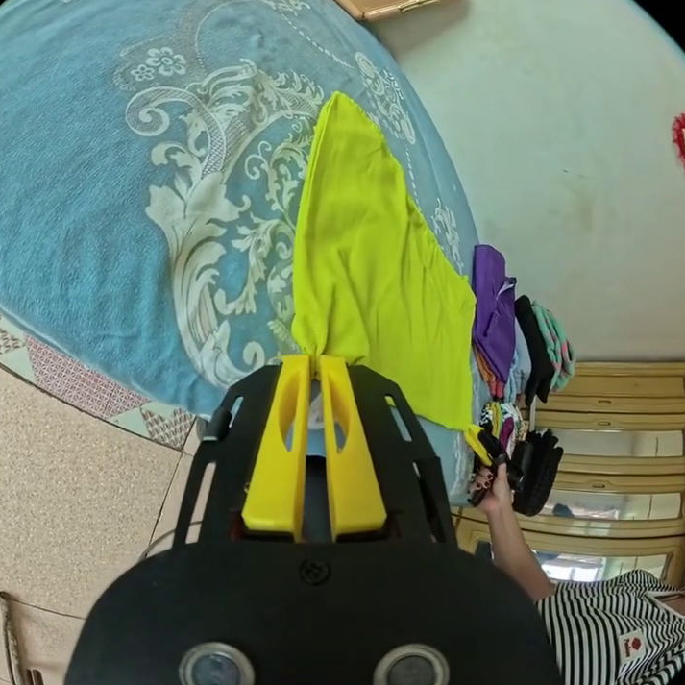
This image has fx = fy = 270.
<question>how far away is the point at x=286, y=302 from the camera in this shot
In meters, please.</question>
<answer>Approximately 0.226 m.</answer>
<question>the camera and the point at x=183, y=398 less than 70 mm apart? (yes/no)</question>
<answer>no</answer>
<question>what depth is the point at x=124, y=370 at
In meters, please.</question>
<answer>Roughly 0.140 m from the viewpoint.</answer>
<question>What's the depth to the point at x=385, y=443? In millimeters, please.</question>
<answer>Around 81 mm.</answer>
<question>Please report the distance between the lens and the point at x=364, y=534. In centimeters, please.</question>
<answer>5.8 cm or so.</answer>
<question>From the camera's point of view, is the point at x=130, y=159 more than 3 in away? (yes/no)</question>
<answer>yes</answer>
